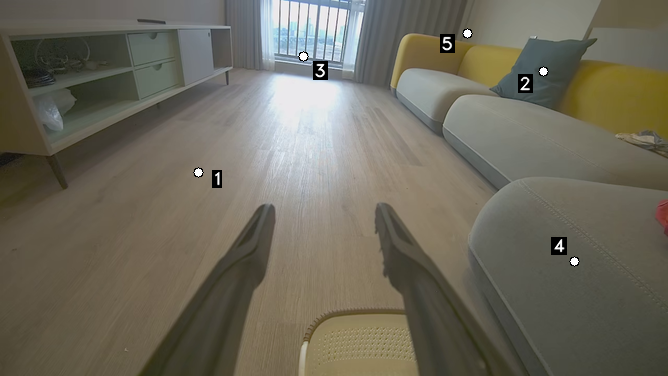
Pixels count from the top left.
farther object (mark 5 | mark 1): mark 5
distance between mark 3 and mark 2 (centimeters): 264.3
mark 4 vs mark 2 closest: mark 4
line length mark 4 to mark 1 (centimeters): 117.5
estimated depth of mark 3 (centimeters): 330.8
